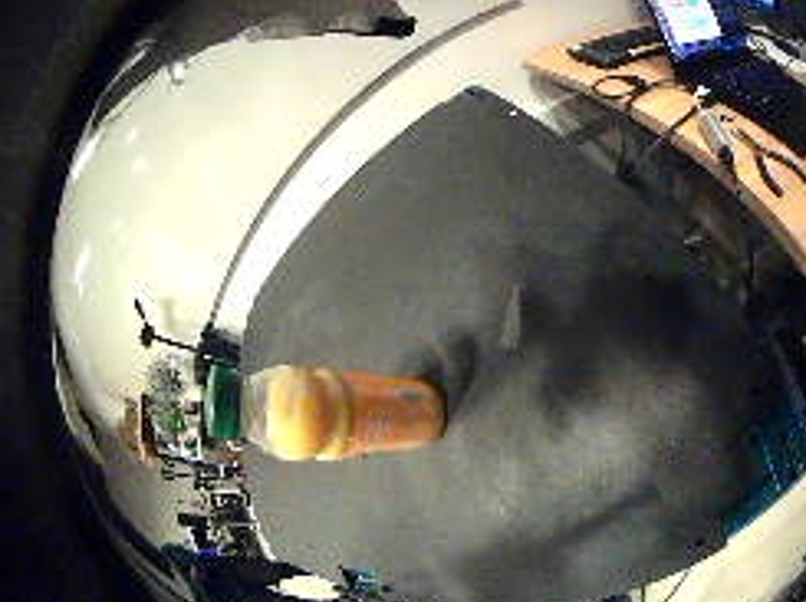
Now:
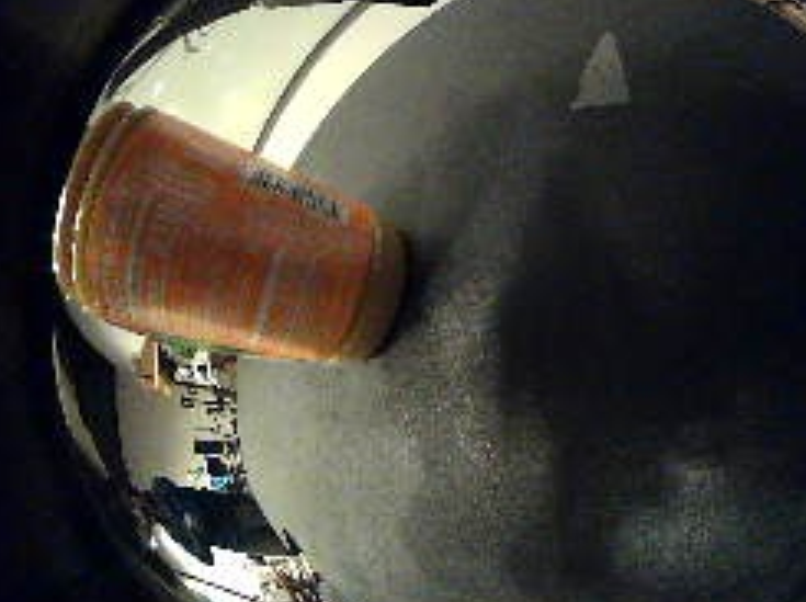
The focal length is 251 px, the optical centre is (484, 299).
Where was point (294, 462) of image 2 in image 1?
[382, 503]
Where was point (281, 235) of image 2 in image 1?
[416, 412]
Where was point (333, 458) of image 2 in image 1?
[417, 489]
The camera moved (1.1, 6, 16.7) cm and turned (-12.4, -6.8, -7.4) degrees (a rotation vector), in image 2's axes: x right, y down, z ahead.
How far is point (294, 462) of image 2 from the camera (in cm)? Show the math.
Same point in image 1: (382, 503)
Lens distortion: too large to triangulate
Depth by eye ~ 12.0 cm
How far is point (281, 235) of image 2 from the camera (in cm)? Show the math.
Same point in image 1: (416, 412)
Lens distortion: too large to triangulate
Depth by eye ~ 5.3 cm
